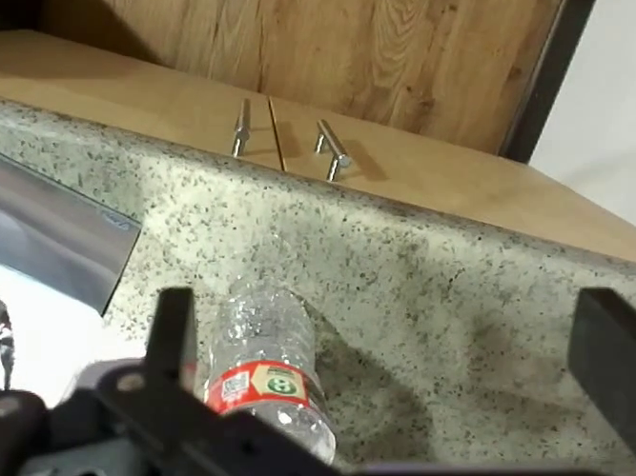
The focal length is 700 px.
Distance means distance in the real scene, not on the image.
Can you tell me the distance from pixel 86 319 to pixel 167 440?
24.4cm

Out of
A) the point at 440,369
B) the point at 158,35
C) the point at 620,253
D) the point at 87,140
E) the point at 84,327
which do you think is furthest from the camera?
the point at 158,35

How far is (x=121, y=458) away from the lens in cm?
11.1

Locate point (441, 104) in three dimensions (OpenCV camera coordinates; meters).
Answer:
(0.225, -0.248, 1.324)

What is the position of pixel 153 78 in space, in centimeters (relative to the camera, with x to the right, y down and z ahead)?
(-23.5, -22.9, 98.7)

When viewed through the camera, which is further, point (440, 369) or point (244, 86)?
point (244, 86)

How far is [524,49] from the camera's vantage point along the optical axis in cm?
130.2

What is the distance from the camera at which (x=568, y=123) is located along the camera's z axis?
119.3 cm

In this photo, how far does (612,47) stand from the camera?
3.695 feet

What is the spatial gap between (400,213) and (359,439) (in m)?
0.169

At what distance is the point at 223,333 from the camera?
1.423ft

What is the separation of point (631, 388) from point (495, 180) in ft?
2.719

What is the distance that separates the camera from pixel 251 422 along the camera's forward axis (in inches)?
3.81

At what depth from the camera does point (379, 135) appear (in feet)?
3.528

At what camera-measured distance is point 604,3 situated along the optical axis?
3.911 ft

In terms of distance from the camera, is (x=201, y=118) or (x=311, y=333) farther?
(x=201, y=118)

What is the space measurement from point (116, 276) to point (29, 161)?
0.393 ft
